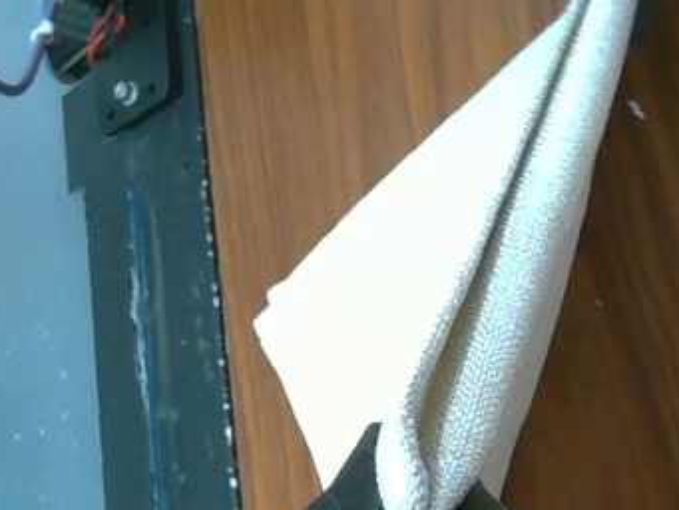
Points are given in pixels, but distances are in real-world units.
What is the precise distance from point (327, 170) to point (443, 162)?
0.232ft

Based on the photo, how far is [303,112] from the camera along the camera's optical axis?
384 mm

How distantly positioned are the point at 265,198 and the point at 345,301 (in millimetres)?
80

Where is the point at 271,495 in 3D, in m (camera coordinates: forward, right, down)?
(0.367, -0.032, 0.114)

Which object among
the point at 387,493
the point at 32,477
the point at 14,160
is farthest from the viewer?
the point at 14,160

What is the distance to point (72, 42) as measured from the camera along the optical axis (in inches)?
20.65

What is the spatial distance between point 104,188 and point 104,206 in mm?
11

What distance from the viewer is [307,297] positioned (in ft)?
1.181

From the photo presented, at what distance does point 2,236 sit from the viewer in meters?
0.573

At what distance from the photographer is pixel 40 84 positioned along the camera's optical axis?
1.837 feet

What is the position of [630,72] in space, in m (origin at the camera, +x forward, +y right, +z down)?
(0.269, 0.100, -0.063)

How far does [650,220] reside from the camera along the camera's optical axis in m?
0.256

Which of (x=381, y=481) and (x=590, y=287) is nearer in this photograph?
(x=381, y=481)

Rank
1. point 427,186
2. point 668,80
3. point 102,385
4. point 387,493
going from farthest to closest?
1. point 102,385
2. point 427,186
3. point 668,80
4. point 387,493

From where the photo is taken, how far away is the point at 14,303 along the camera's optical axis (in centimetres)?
54.9

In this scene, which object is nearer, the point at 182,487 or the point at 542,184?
the point at 542,184

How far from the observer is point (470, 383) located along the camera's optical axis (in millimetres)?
110

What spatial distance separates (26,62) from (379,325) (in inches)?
14.79

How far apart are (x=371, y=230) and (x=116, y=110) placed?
0.212 m

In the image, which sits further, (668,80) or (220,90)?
(220,90)

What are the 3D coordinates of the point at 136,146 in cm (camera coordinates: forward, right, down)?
(47.1, -11.5, -6.1)

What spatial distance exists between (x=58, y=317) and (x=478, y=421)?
446mm

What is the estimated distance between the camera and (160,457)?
0.423 meters
